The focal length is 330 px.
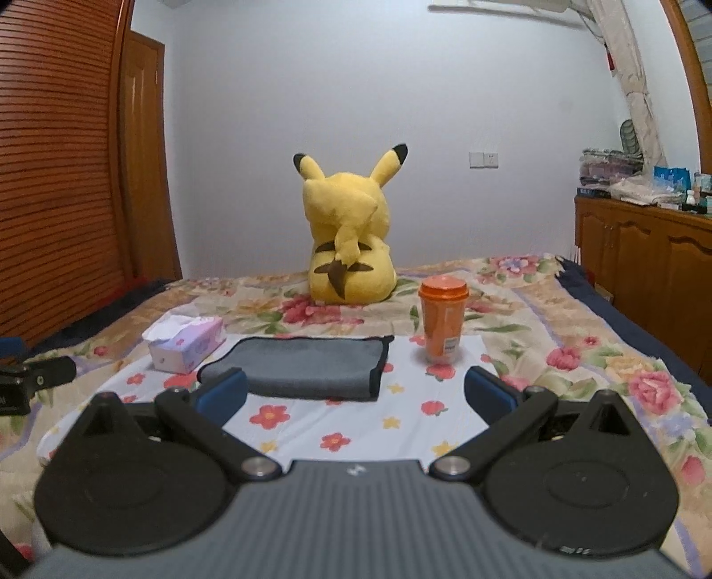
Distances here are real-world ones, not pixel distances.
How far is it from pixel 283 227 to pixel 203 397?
1.88 m

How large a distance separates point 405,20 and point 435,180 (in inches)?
39.82

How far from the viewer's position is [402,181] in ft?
5.66

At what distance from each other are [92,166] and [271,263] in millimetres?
1271

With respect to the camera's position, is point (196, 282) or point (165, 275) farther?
point (165, 275)

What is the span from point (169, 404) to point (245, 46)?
2.23 meters

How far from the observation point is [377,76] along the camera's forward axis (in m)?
1.55

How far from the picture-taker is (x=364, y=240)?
2.872 feet

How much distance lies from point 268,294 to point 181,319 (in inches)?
17.63

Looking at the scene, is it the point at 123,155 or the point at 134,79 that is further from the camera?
the point at 134,79

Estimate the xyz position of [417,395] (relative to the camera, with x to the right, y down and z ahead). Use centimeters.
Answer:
(8.4, 14.7, 45.4)

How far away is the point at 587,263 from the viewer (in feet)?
5.04

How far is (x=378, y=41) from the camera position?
4.839 ft

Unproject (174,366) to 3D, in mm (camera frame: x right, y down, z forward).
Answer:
(-338, 134, 528)

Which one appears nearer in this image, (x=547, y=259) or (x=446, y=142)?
(x=547, y=259)

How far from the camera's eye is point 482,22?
1.35 metres

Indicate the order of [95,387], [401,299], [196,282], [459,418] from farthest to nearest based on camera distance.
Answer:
[196,282], [401,299], [95,387], [459,418]

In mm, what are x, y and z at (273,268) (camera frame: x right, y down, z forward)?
(-523, -151, 1965)

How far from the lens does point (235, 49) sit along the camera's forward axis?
154.3cm

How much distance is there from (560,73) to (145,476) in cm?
226.0

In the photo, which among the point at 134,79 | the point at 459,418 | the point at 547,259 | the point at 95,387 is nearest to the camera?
the point at 459,418

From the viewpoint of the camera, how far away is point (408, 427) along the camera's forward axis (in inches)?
15.17

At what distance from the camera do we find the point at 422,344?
0.60m
